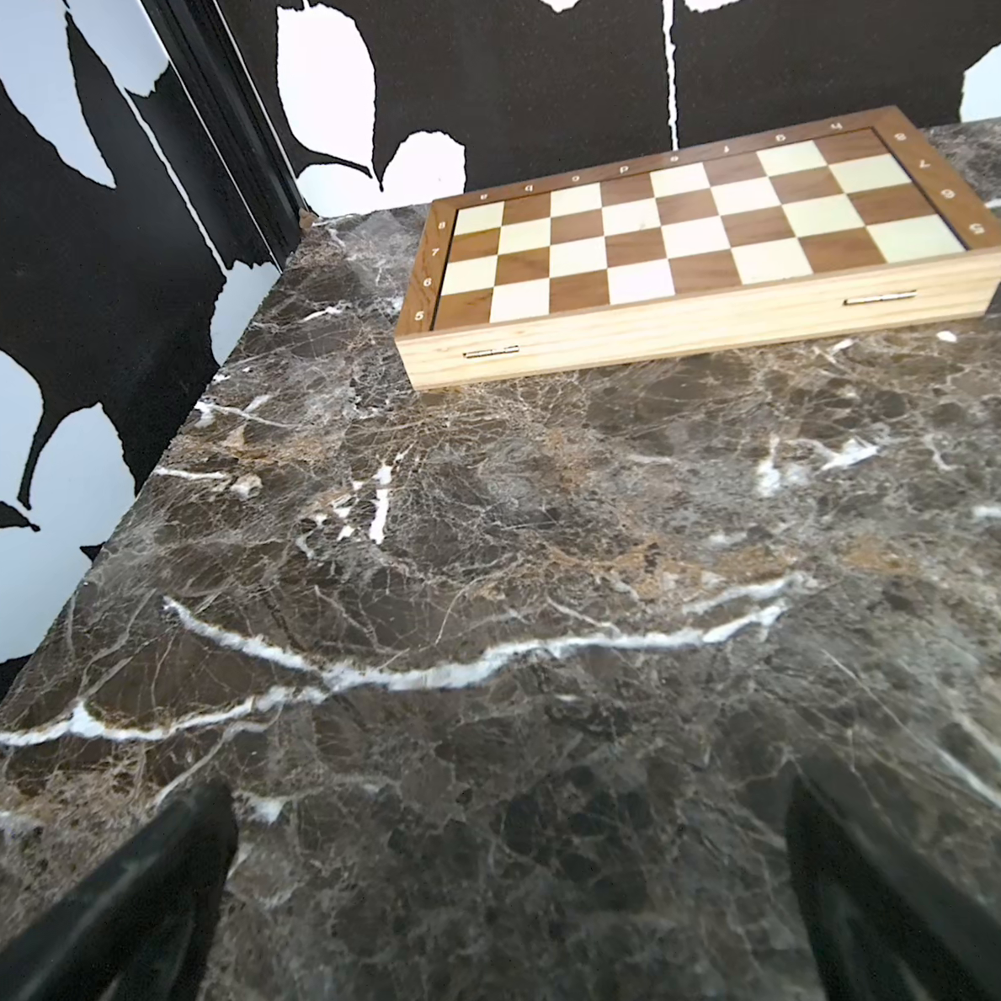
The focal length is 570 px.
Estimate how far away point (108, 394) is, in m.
0.317
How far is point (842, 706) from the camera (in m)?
0.152
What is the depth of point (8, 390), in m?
0.270
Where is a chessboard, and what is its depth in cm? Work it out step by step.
Position in the image: (814, 229)
Endpoints: (411, 280), (983, 205)
Apparent size = sqrt((983 - 411)^2 + (280 - 205)^2) = 577 px
Real size ≈ 23.8 cm
Depth = focal length * real size / apparent size = 570 * 23.8 / 577 = 23.5 cm
